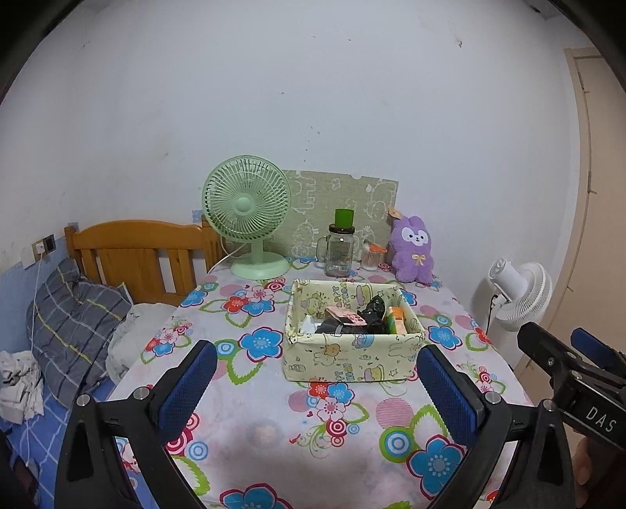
point 388,148 depth estimate	26.0 inches
distance camera to point 418,212	29.3 inches
point 388,179 range from camera	27.6 inches
sensor-to-point 158,266 distance	31.6 inches
